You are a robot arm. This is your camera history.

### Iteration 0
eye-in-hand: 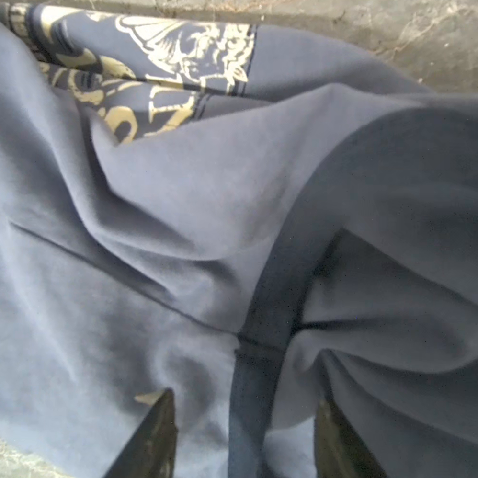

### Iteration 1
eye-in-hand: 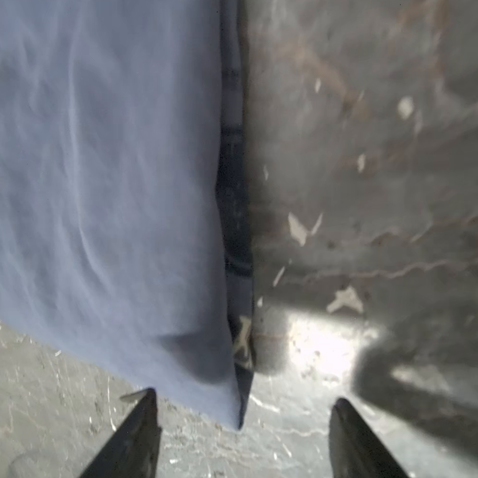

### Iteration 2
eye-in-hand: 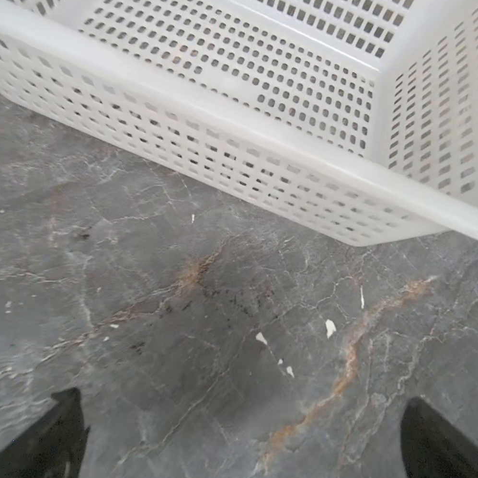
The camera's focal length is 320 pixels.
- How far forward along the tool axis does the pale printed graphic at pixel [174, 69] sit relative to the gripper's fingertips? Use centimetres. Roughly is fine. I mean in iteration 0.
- It's 8 cm.
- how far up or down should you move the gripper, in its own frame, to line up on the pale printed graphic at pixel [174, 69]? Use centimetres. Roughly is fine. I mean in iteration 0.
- 8 cm up.
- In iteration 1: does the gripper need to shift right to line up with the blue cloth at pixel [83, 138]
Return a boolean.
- False
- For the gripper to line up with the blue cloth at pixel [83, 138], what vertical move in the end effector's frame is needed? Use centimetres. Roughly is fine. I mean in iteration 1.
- Jog 6 cm up.
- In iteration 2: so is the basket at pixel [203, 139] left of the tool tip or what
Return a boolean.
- True
